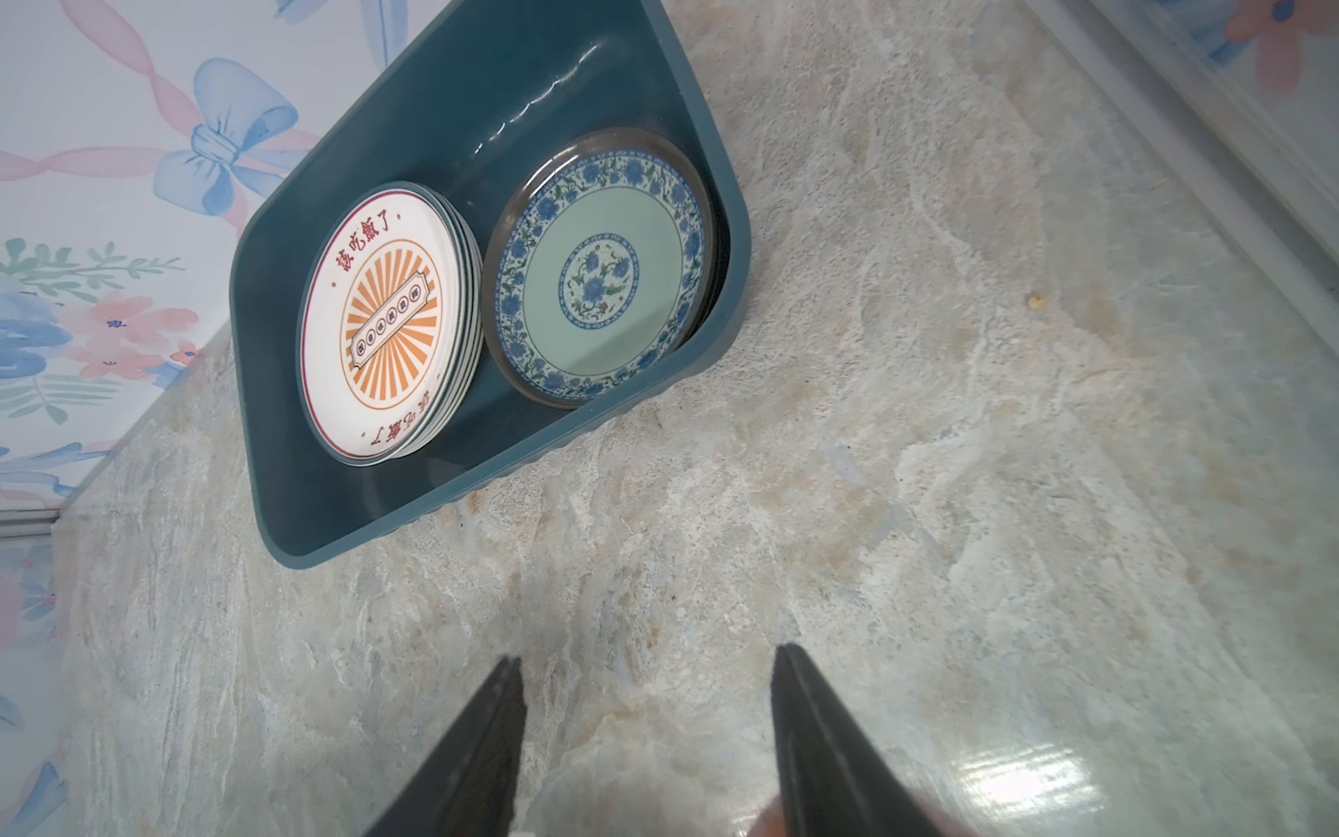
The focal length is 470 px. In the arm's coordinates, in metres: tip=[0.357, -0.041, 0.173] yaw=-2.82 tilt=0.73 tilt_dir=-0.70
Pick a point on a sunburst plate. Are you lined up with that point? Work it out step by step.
Sunburst plate: pixel (387, 326)
Spot straight below the gripper: (776, 570)
Offset right in the image ≈ -0.255 m
Offset up in the image ≈ 0.142 m
Image right, in the arm's axes = (cos(yaw), sin(yaw)) = (cos(-2.82), sin(-2.82)) = (-0.949, -0.316)
Image up, in the arm's axes = (-sin(yaw), cos(yaw)) = (0.316, -0.949)
Move = offset right × image right + offset up × image up = -0.255 × (-0.949, -0.316) + 0.142 × (0.316, -0.949) = (0.287, -0.054) m
Goal = tip + move = (0.357, -0.041) + (0.287, -0.054) = (0.644, -0.095) m
Length of the move = √(0.287² + (-0.054)²) = 0.292 m
Lined up (within 0.02 m)? 0.292 ≥ 0.02, so no
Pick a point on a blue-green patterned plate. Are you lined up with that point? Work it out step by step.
Blue-green patterned plate: pixel (602, 269)
Spot straight below the gripper: (776, 570)
Offset right in the image ≈ -0.090 m
Offset up in the image ≈ 0.157 m
Image right, in the arm's axes = (cos(yaw), sin(yaw)) = (cos(-2.82), sin(-2.82)) = (-0.949, -0.316)
Image up, in the arm's axes = (-sin(yaw), cos(yaw)) = (0.316, -0.949)
Move = offset right × image right + offset up × image up = -0.090 × (-0.949, -0.316) + 0.157 × (0.316, -0.949) = (0.135, -0.121) m
Goal = tip + move = (0.357, -0.041) + (0.135, -0.121) = (0.492, -0.162) m
Length of the move = √(0.135² + (-0.121)²) = 0.181 m
Lined up (within 0.02 m)? 0.181 ≥ 0.02, so no
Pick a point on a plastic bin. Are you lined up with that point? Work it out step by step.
Plastic bin: pixel (290, 508)
Spot straight below the gripper: (776, 570)
Offset right in the image ≈ -0.316 m
Offset up in the image ≈ 0.023 m
Image right, in the arm's axes = (cos(yaw), sin(yaw)) = (cos(-2.82), sin(-2.82)) = (-0.949, -0.316)
Image up, in the arm's axes = (-sin(yaw), cos(yaw)) = (0.316, -0.949)
Move = offset right × image right + offset up × image up = -0.316 × (-0.949, -0.316) + 0.023 × (0.316, -0.949) = (0.307, 0.078) m
Goal = tip + move = (0.357, -0.041) + (0.307, 0.078) = (0.664, 0.037) m
Length of the move = √(0.307² + 0.078²) = 0.317 m
Lined up (within 0.02 m)? 0.317 ≥ 0.02, so no
